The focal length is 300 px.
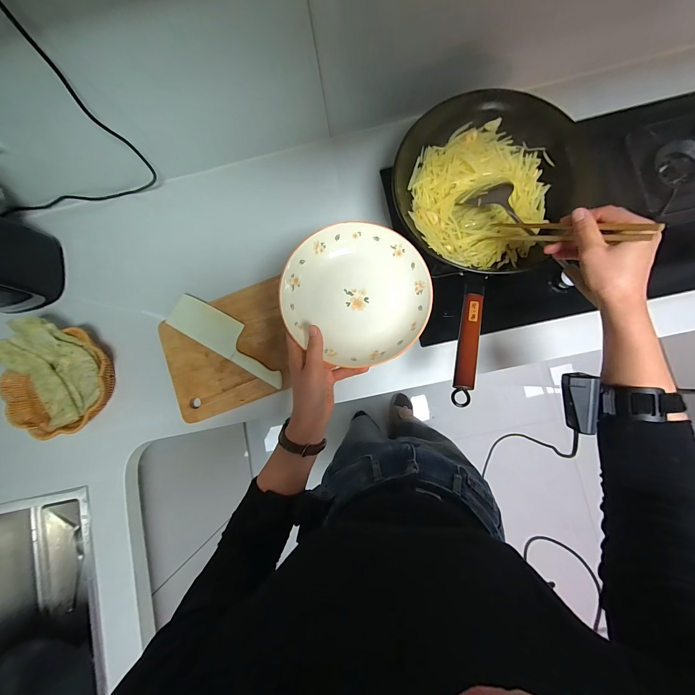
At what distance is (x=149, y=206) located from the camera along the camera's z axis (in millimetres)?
988

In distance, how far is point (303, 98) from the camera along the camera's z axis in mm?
930

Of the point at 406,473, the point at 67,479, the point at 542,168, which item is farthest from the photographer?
the point at 67,479

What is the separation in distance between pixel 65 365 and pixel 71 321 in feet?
0.799

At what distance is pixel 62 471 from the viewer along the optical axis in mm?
1092

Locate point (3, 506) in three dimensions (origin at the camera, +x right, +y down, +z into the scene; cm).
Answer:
(-83.1, 38.3, 72.5)

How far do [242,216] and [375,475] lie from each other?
3.818ft

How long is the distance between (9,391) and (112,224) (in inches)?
20.49

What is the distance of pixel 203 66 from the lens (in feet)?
2.361

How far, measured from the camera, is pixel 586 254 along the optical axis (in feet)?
1.151

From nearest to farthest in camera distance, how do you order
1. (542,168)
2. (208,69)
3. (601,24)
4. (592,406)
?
(592,406), (542,168), (208,69), (601,24)

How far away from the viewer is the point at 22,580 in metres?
0.871

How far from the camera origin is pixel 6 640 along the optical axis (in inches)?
30.68

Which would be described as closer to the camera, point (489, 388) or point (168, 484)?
point (168, 484)

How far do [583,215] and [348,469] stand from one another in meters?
0.515

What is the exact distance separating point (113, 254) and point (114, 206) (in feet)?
0.455

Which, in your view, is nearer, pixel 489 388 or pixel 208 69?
pixel 208 69

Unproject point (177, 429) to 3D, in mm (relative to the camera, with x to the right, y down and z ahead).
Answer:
(-771, 370, 1363)

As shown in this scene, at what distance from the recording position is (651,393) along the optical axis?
1.060ft

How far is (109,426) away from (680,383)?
2.386 metres

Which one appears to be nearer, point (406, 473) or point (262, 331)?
point (406, 473)

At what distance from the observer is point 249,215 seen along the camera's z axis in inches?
49.37

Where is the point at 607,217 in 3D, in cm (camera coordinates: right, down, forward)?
(30.9, -15.4, 35.7)
